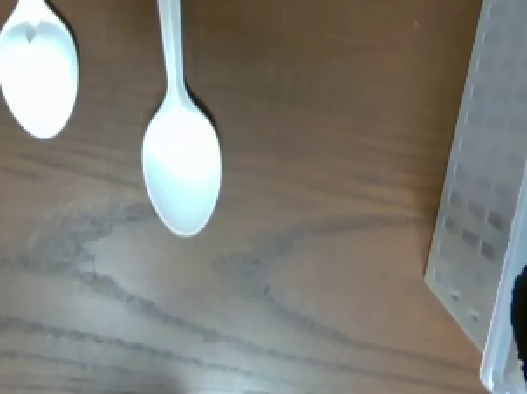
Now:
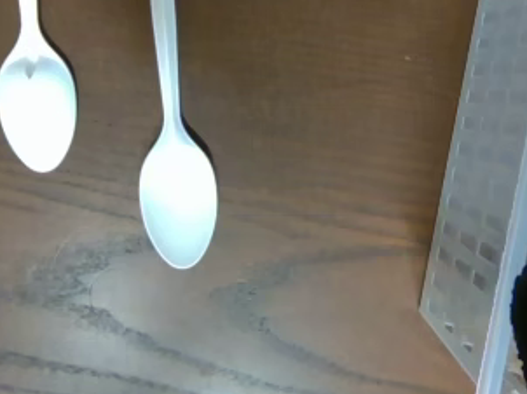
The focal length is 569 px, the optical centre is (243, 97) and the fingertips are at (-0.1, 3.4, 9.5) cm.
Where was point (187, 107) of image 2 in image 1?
[191, 74]
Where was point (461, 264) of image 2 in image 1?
[468, 233]
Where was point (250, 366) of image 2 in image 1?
[253, 334]
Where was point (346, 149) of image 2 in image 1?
[352, 117]
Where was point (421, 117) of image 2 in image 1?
[429, 84]
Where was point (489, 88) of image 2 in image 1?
[500, 54]
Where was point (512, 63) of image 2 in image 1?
[524, 29]
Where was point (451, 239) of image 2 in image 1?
[458, 209]
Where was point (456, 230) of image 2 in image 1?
[463, 200]
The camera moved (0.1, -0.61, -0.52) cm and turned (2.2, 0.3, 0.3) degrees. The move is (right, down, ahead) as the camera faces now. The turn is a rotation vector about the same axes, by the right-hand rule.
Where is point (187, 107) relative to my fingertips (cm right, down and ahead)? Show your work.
Match in image 1: (191, 74)
Lens distortion: small, but there's too little parallax to triangulate reliably
Depth by eye ≈ 28.6 cm
Right of the camera = (x − centre x) × depth / focal length = (187 − 243) × 28.6 / 569 = -2.8 cm
Down from the camera = (y − centre y) × depth / focal length = (107 − 97) × 28.6 / 569 = 0.5 cm
From the fingertips = (right, down, depth) − fingertips = (-2.8, 0.5, 28.6) − (-0.1, 3.4, 9.5) = (-2.7, -2.9, 19.1) cm
If I closed now, would that point be between the fingertips? no
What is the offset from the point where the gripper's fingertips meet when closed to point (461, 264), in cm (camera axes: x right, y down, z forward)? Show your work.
Match in image 1: (468, 233)
Lens distortion: small
Without the rotation = (468, 233) rotated by (-2.2, -0.3, -0.3) degrees = (468, 255)
Shift in y = 255 − 264 = -9 px, too small to triangulate
Depth by eye ≈ 25.8 cm
Right of the camera = (x − centre x) × depth / focal length = (461 − 243) × 25.8 / 569 = 9.9 cm
Down from the camera = (y − centre y) × depth / focal length = (264 − 97) × 25.8 / 569 = 7.6 cm
From the fingertips = (right, down, depth) − fingertips = (9.9, 7.6, 25.8) − (-0.1, 3.4, 9.5) = (10.0, 4.2, 16.3) cm
If I closed now, would that point be between the fingertips? no
